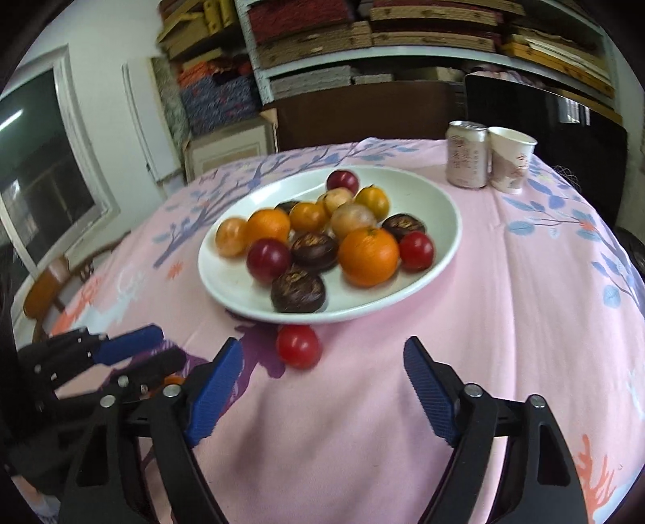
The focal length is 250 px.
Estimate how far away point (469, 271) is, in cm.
18.8
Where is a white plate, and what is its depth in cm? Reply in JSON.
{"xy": [444, 194], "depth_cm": 22.3}
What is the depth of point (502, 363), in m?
0.123
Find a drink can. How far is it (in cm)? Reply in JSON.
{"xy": [468, 155], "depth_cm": 26.0}
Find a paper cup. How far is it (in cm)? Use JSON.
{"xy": [511, 159], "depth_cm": 22.8}
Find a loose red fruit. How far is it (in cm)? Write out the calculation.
Position in the image: (298, 346)
Endpoints: (275, 347), (322, 348)
Apparent size = sqrt((322 - 275)^2 + (348 - 347)^2) = 47 px
True size ≈ 3.0 cm
Distance from the camera = focal length * true size / apparent size = 250 * 3.0 / 47 = 16.0 cm
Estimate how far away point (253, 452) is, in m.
0.119
